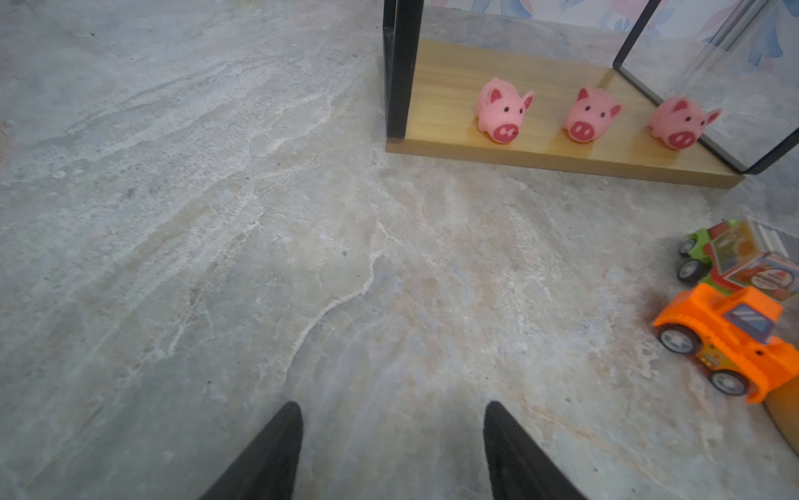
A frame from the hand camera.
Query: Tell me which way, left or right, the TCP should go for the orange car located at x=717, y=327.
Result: Pretty sure it's right.
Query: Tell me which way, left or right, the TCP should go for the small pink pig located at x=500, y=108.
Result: Pretty sure it's right.
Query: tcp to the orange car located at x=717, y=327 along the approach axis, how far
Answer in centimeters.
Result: 3.3 centimeters more.
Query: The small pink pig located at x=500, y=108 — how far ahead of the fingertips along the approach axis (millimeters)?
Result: 152 millimeters forward.
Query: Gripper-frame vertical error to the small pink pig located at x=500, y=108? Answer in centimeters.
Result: Move 8.5 centimeters up.
